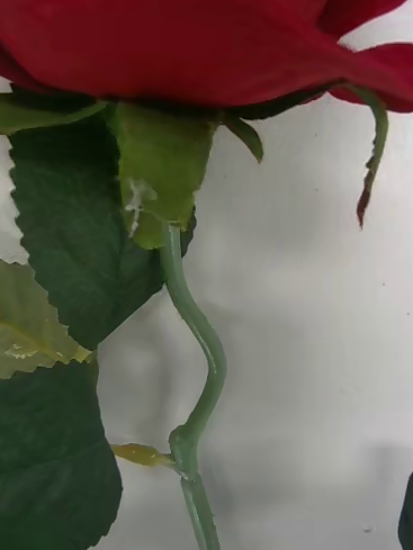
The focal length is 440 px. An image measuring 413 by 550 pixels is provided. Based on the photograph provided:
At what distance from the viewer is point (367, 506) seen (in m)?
0.14

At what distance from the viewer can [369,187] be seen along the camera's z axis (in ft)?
0.36

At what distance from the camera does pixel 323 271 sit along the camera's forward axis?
11.3 centimetres

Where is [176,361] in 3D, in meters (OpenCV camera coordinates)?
(-0.008, 0.022, 0.114)

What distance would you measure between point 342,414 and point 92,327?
0.08 meters

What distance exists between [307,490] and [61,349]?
3.28 inches

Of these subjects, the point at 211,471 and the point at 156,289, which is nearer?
the point at 156,289

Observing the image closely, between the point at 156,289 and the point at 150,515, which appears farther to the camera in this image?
the point at 150,515

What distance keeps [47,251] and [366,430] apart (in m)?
0.10

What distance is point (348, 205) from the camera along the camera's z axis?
0.11m

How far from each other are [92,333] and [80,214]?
2.1 centimetres

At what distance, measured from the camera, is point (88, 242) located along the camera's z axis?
75 millimetres

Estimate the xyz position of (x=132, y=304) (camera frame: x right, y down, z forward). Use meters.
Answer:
(-0.015, 0.006, 0.088)

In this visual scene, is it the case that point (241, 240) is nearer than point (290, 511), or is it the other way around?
point (241, 240)

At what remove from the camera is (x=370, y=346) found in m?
0.12

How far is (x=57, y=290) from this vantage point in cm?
7.3

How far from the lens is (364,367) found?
0.401 ft

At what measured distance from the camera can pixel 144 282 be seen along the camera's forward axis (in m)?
0.09

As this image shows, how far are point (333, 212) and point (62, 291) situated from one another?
0.07 metres

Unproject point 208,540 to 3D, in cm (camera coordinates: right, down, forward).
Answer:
(0.1, 7.6, 12.7)

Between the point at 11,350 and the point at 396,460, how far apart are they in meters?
0.11
